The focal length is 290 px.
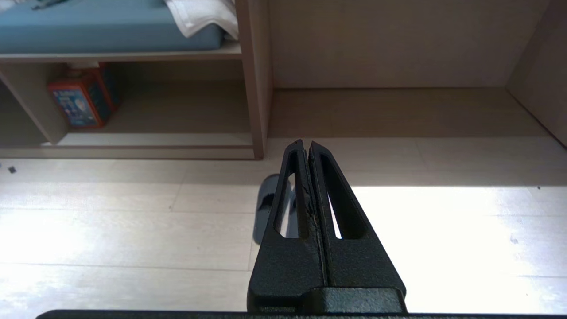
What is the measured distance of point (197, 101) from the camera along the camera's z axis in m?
1.278

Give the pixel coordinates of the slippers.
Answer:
[266, 204]

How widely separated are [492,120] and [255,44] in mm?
1068

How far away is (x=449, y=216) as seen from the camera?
2.935 feet

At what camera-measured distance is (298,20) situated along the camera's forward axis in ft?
4.072

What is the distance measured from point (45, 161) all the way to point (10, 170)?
0.394 ft

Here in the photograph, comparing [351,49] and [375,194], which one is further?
[351,49]

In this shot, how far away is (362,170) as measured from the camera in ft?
3.443

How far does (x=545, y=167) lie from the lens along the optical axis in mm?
1023

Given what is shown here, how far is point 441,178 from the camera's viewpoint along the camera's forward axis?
1.006m

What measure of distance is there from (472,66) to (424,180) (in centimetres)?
72.9

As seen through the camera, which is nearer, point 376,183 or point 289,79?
point 376,183

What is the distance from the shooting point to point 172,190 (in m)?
1.013

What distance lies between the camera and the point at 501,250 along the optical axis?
80.5 centimetres

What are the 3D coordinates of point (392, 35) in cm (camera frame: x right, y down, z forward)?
(47.2, -55.2, 126.6)

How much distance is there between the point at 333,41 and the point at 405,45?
0.327 meters

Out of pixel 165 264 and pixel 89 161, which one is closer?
pixel 165 264

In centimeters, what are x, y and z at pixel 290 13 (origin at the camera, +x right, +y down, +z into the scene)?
(1.9, -62.9, 122.2)
